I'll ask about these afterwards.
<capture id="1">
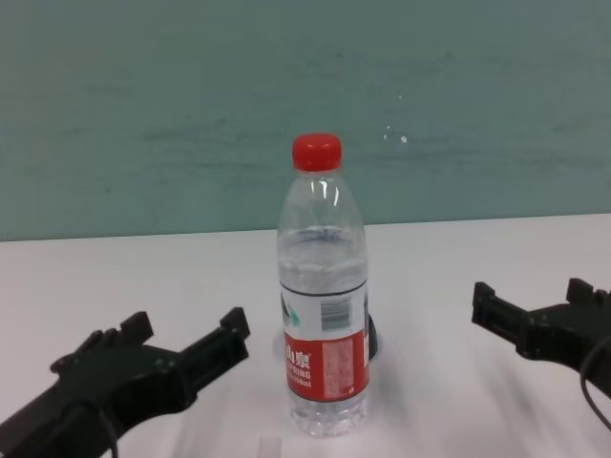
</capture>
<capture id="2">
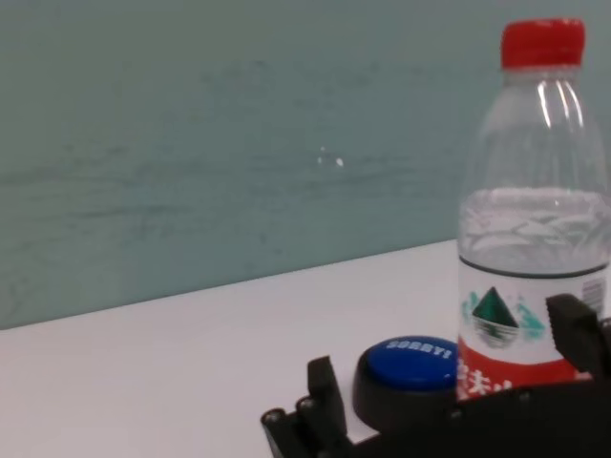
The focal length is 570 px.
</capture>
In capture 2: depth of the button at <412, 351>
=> 14 in
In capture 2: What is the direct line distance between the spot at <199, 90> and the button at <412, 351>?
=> 15 in
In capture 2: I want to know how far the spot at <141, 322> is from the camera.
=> 23 in
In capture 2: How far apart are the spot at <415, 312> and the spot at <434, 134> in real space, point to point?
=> 11 in
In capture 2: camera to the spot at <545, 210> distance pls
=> 9 in
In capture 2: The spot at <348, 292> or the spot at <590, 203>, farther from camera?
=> the spot at <348, 292>
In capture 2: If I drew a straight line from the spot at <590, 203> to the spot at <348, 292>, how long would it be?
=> 16 in
